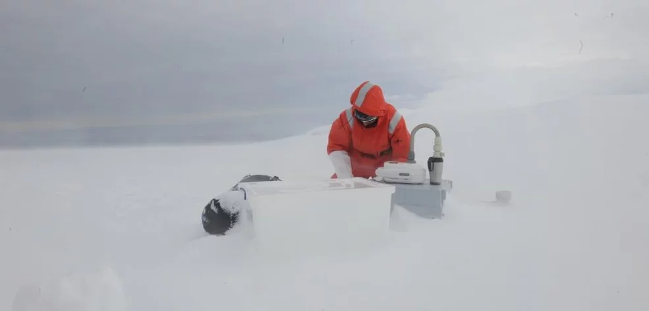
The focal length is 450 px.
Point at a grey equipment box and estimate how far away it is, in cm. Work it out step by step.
Pixel: (422, 198)
Endpoints: (392, 197), (445, 198)
Apparent size = √((445 - 392)² + (198 - 197)²) = 53 px
Real size ≈ 31.0 cm
Depth = focal length × real size / apparent size = 450 × 31.0 / 53 = 263.2 cm
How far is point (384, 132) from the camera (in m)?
3.696
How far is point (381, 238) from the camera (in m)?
2.287
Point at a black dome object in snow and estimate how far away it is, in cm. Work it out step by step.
Pixel: (225, 215)
Endpoints: (205, 230), (263, 174)
Apparent size = √((263 - 205)² + (230 - 174)²) = 81 px
Real size ≈ 44.1 cm
Depth = focal length × real size / apparent size = 450 × 44.1 / 81 = 245.0 cm
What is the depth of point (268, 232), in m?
2.068
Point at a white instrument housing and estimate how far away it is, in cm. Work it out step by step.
Pixel: (402, 172)
Endpoints: (375, 172), (425, 174)
Apparent size = √((425 - 375)² + (174 - 172)²) = 50 px
Real size ≈ 30.0 cm
Depth = focal length × real size / apparent size = 450 × 30.0 / 50 = 270.0 cm
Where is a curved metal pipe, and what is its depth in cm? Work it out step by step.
Pixel: (436, 140)
Endpoints: (408, 153), (439, 130)
Apparent size = √((439 - 408)² + (153 - 130)²) = 39 px
Real size ≈ 24.2 cm
Depth = focal length × real size / apparent size = 450 × 24.2 / 39 = 279.2 cm
